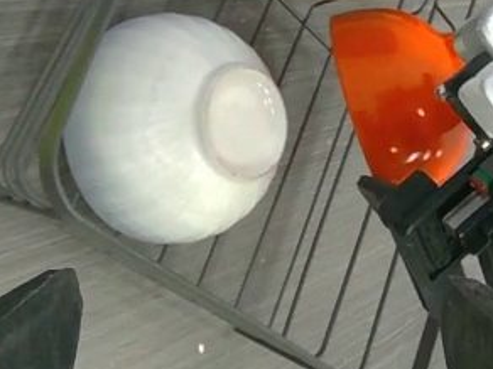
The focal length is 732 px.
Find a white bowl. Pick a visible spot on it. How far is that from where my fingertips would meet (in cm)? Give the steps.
Where the fingertips would meet: at (254, 283), depth ≈ 14.9 cm
White bowl: at (171, 125), depth ≈ 32.2 cm
Ahead = object depth - fingertip depth = 32.2 - 14.9 = 17.3 cm
Right of the fingertips ≈ -4.0 cm
Down from the fingertips ≈ -4.9 cm
Distance = √(ahead² + right² + down²) = √(17.3² + (-4.0)² + (-4.9)²) = 18.4 cm
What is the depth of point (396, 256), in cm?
56.5
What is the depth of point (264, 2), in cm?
47.5
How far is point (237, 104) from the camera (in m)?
0.336
